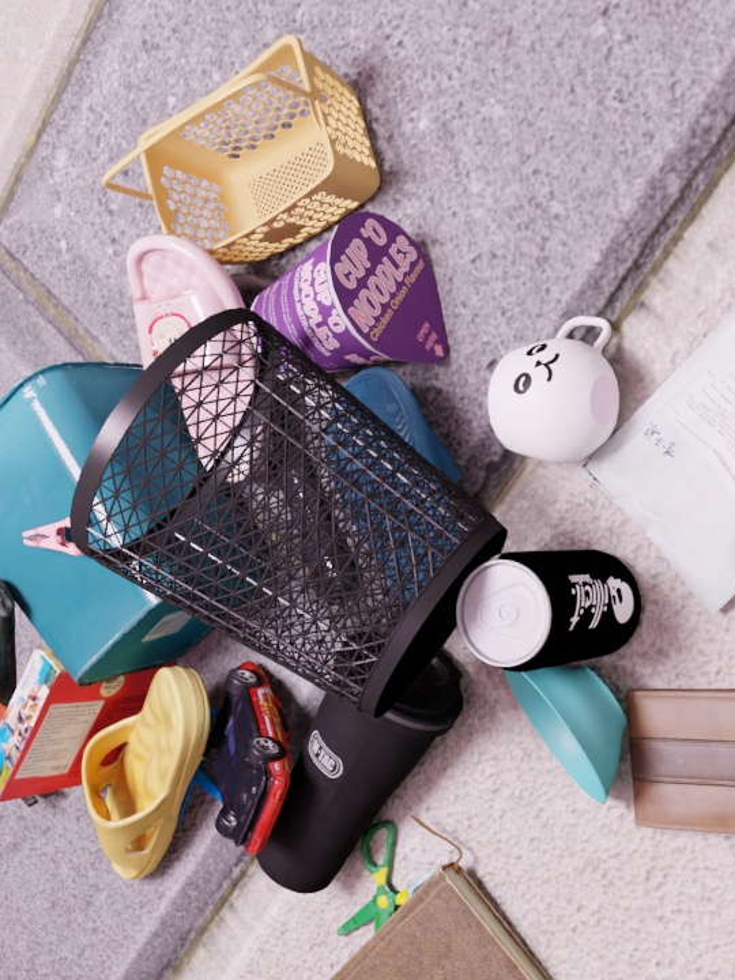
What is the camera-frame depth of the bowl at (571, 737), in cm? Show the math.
Edges: (508, 671), (604, 801)
True size across the line of sight ~ 11.7 cm
Size in the image = sqrt((604 - 508)**2 + (801 - 671)**2) = 162 px
Focal length ~ 1250 px
Distance from the camera = focal length * true size / size in the image = 1250 * 11.7 / 162 = 90.3 cm
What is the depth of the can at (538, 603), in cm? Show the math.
Edges: (456, 616), (642, 603)
True size across the line of sight ~ 13.0 cm
Size in the image = sqrt((642 - 456)**2 + (616 - 603)**2) = 186 px
Distance from the camera = focal length * true size / size in the image = 1250 * 13.0 / 186 = 87.4 cm
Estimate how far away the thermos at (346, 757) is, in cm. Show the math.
Edges: (446, 651), (269, 877)
True size across the line of sight ~ 23.0 cm
Size in the image = sqrt((446 - 269)**2 + (877 - 651)**2) = 287 px
Distance from the camera = focal length * true size / size in the image = 1250 * 23.0 / 287 = 100.2 cm
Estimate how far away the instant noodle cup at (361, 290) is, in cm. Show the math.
Edges: (249, 308), (442, 308)
True size across the line of sight ~ 15.7 cm
Size in the image = 442 - 249 = 193 px
Distance from the camera = focal length * true size / size in the image = 1250 * 15.7 / 193 = 101.7 cm
